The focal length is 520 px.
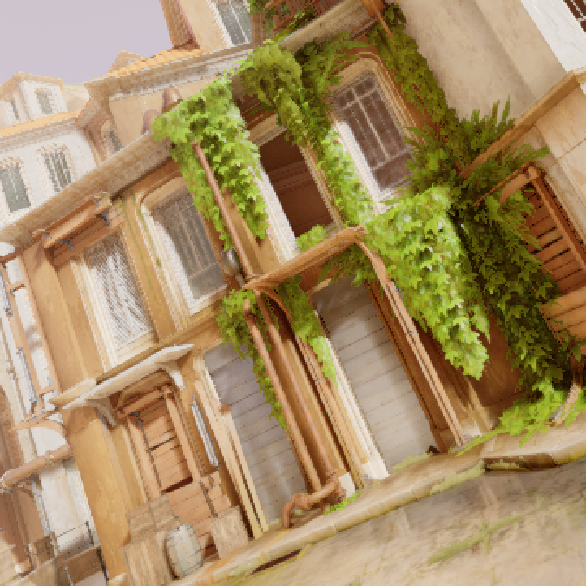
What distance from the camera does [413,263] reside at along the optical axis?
32.4 ft

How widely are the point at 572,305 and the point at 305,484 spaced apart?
6.44 m

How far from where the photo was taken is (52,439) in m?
26.1

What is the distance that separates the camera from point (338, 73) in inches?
431

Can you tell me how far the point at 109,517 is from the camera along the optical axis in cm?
1300

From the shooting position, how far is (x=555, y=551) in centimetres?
463

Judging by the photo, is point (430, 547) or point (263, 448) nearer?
point (430, 547)

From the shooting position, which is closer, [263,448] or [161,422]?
[263,448]

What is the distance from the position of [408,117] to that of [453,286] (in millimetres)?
3631

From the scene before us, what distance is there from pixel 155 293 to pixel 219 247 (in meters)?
2.23

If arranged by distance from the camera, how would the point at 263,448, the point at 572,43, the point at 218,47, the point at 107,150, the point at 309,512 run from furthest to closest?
the point at 107,150
the point at 218,47
the point at 263,448
the point at 309,512
the point at 572,43

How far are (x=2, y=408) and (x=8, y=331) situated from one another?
11.4 metres

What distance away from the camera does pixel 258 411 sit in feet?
39.3

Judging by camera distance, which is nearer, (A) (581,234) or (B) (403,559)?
(B) (403,559)

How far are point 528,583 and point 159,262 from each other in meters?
10.5

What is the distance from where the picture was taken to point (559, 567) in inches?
171

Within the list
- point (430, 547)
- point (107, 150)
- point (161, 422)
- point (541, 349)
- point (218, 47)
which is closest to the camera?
point (430, 547)

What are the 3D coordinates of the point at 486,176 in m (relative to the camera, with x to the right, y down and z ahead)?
(3.54, -2.14, 8.93)

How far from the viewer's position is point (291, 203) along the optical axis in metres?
18.6

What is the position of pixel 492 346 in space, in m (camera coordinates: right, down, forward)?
(3.88, 1.03, 9.80)

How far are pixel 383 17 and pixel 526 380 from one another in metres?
7.79

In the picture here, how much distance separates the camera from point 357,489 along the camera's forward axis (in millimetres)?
10461

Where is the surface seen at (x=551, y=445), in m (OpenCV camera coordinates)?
(3.44, 2.02, 6.77)
